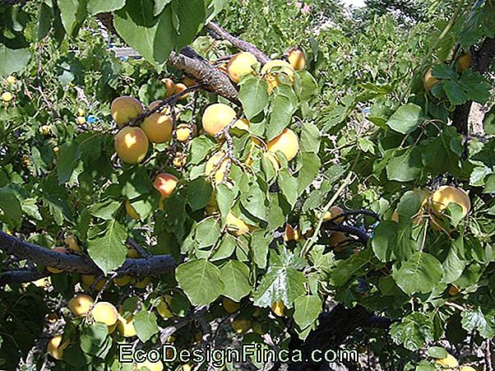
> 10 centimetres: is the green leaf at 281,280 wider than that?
no
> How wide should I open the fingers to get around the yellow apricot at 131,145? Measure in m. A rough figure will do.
0.05 metres
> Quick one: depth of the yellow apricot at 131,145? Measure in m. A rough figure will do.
1.08 metres
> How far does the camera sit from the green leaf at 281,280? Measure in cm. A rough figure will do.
116 centimetres
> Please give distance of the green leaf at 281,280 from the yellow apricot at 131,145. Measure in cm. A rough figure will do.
27 centimetres
